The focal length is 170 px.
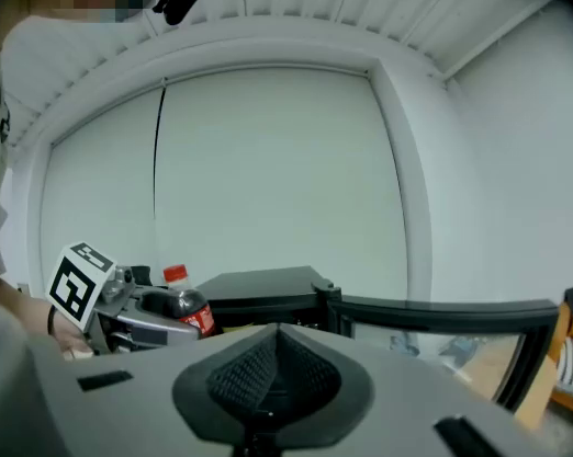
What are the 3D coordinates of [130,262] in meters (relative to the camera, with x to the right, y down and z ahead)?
(-1.085, 0.213, 0.865)

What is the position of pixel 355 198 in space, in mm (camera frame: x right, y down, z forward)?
(458, -202, 1071)

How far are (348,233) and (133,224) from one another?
1.463 meters

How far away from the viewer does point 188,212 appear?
0.941 m

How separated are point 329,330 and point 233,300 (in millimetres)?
207

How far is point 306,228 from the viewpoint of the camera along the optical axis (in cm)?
101.7

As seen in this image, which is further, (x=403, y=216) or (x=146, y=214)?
(x=403, y=216)

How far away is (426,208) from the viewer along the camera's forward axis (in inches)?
36.47

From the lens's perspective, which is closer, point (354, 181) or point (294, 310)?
point (294, 310)

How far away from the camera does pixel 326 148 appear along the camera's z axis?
1.076 meters

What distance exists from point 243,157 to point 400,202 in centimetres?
115.5

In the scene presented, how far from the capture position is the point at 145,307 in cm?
16.4

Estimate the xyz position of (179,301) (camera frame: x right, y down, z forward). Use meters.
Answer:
(-0.124, 0.084, 0.159)

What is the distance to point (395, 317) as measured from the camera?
19.8 centimetres

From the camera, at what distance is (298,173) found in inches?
40.81

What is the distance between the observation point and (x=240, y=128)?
3.343 ft

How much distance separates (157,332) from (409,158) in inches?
58.50

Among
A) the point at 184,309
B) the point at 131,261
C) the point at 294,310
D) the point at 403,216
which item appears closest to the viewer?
the point at 184,309

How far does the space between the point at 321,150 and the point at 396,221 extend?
2.430ft

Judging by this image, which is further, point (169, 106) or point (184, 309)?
point (169, 106)

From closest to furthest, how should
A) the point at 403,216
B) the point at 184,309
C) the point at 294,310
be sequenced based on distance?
the point at 184,309, the point at 294,310, the point at 403,216

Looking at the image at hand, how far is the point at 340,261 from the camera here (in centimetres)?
102.8

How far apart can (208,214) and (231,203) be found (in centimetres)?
15.8
